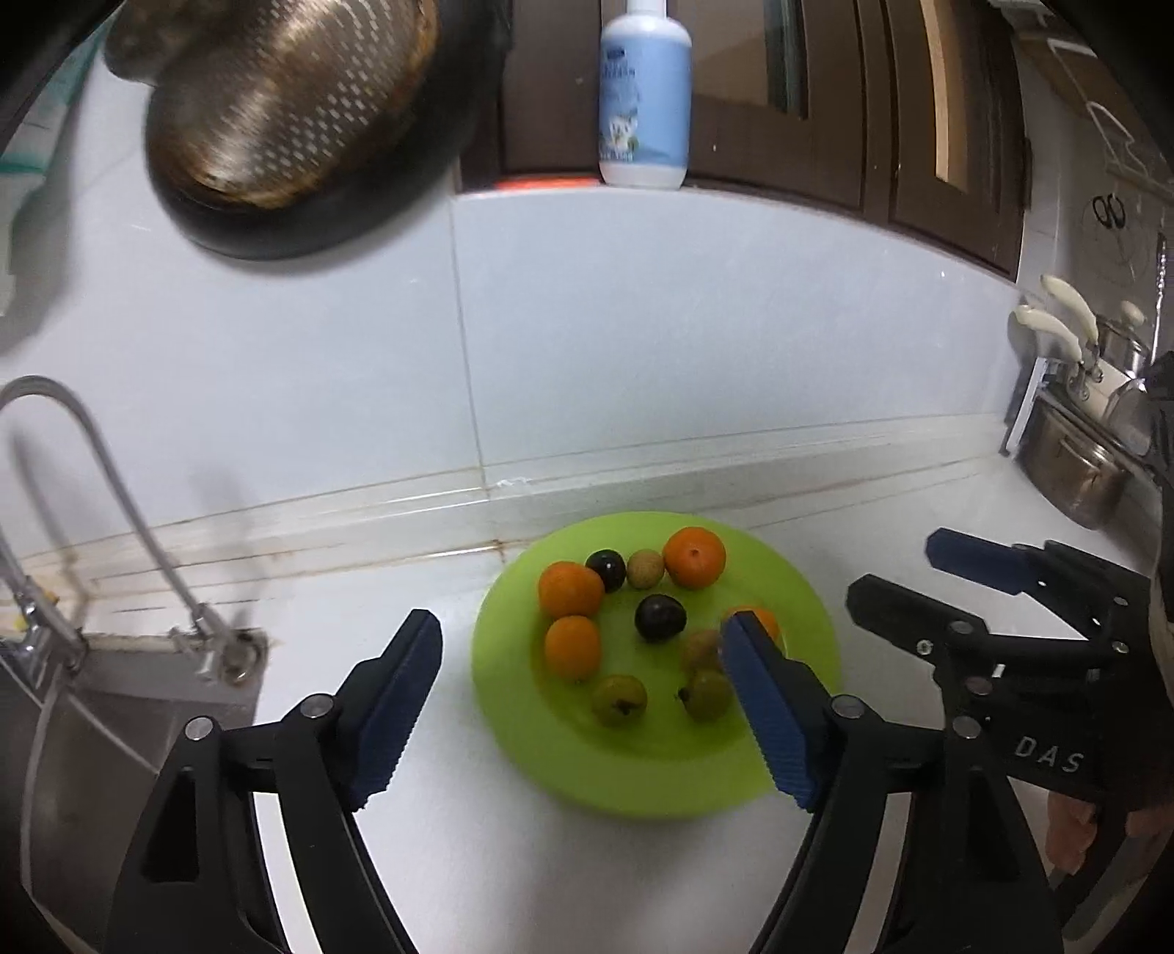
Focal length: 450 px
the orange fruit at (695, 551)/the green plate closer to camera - the green plate
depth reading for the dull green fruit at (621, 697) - 207 mm
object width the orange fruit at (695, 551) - 39 mm
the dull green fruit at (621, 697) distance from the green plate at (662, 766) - 42 mm
